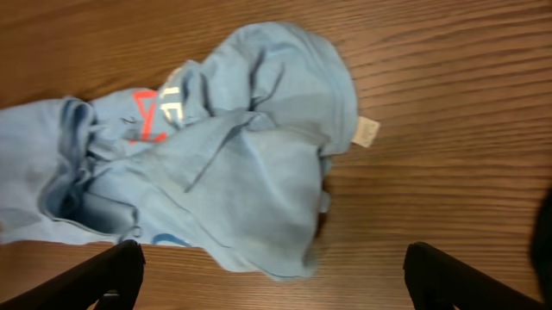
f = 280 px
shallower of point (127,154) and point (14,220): point (127,154)
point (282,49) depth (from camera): 269 mm
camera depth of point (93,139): 333 mm
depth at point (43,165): 345 mm
